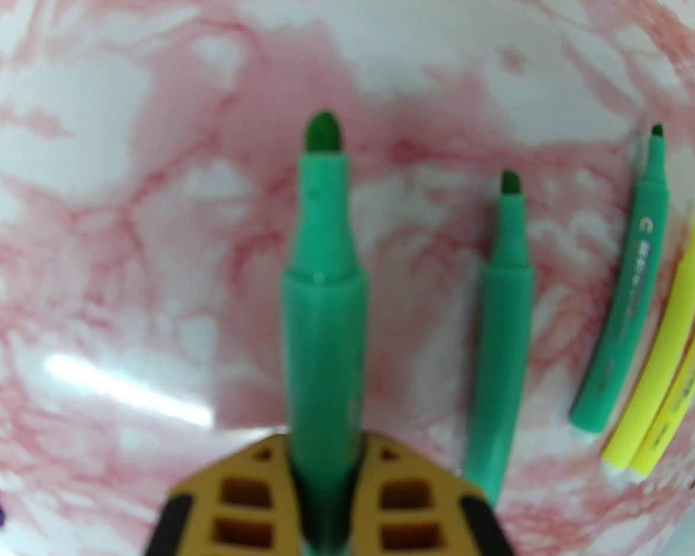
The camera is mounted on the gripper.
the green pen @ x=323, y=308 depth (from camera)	6 cm
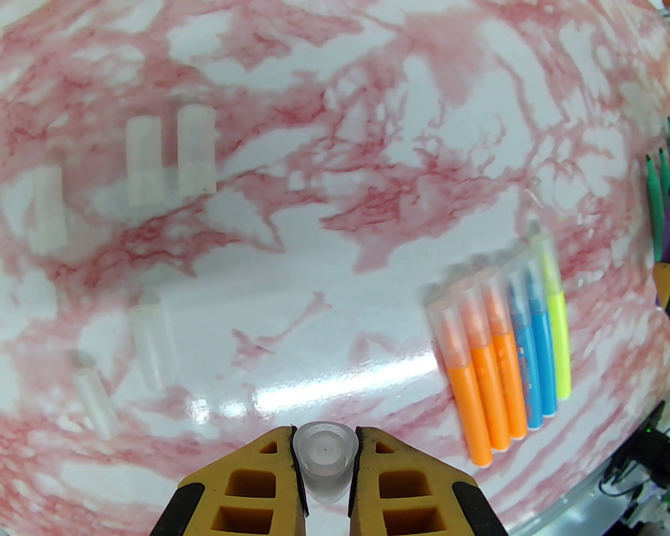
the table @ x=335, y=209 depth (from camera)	15 cm
